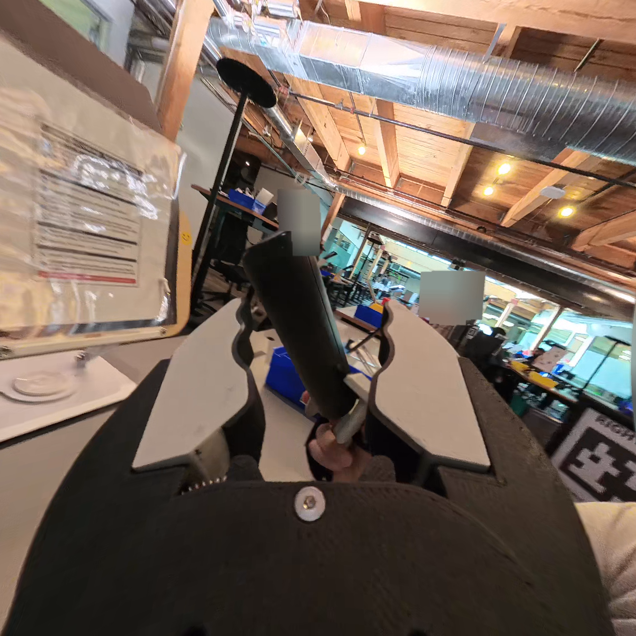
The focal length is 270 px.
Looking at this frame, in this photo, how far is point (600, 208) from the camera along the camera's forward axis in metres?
4.129

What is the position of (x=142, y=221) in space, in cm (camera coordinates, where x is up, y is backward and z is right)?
(15.0, -41.6, -27.4)

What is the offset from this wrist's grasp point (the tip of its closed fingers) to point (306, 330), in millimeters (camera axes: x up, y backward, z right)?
(-17, -39, -7)

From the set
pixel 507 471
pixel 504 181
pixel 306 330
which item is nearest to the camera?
pixel 507 471

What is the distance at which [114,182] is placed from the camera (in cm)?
37.0

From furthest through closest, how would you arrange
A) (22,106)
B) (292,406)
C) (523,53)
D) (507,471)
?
(523,53) → (292,406) → (22,106) → (507,471)

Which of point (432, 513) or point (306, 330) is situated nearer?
point (432, 513)

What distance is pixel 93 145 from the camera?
0.340 meters

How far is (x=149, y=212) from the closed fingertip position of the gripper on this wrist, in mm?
418

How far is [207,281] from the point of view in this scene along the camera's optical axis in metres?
4.265

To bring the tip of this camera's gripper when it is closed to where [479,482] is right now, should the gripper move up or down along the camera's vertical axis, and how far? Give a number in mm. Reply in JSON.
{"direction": "down", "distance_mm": 44}

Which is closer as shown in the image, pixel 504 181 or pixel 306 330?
pixel 306 330

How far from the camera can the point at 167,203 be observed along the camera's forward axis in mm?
449

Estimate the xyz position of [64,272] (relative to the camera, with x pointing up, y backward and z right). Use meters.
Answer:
(0.057, -0.333, -0.317)

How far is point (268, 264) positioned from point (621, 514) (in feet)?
1.704

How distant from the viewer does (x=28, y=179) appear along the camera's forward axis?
11.50 inches

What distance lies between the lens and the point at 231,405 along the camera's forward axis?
2.84 inches

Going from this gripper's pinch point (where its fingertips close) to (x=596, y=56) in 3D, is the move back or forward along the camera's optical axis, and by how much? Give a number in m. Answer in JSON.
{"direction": "forward", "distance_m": 2.064}

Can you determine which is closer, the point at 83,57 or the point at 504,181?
the point at 83,57

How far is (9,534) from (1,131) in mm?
398

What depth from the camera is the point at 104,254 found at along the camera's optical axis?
14.68 inches

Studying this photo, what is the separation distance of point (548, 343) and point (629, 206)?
231.5 centimetres

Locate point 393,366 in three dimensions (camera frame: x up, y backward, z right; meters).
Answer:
(-0.016, -0.086, 0.025)

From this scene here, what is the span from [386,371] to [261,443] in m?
0.411

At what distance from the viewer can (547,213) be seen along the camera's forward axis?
190.65 inches

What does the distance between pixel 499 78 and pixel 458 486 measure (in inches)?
111.26

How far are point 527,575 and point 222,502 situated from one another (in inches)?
2.03
